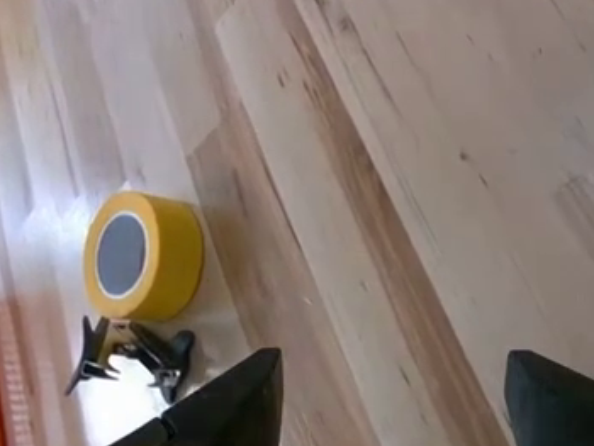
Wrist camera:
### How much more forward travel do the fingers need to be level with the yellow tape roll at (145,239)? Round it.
About 14 centimeters

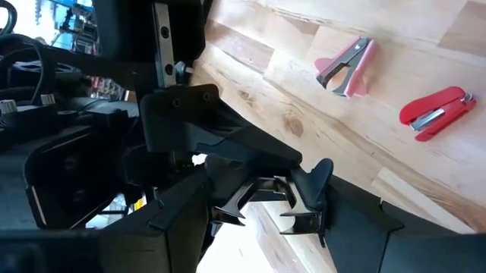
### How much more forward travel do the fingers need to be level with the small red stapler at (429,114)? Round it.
About 7 centimeters

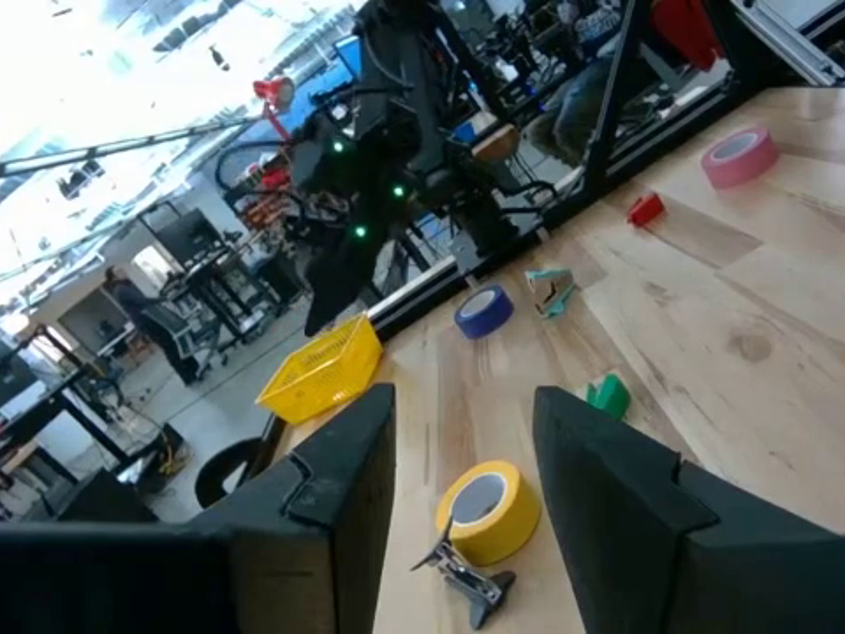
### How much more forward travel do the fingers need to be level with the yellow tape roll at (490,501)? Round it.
About 20 centimeters

